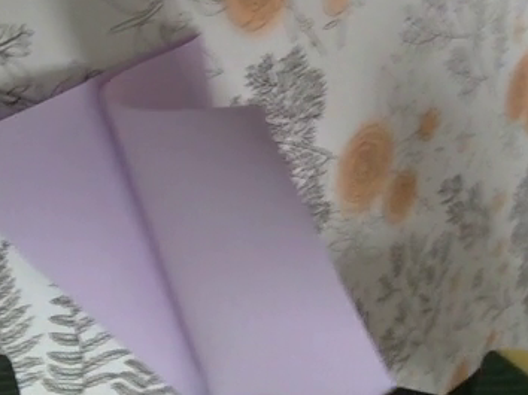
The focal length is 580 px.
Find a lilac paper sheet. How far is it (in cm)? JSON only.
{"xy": [151, 198], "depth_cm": 15.2}
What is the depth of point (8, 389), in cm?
9.3
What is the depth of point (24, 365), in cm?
15.4
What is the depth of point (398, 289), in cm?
31.0
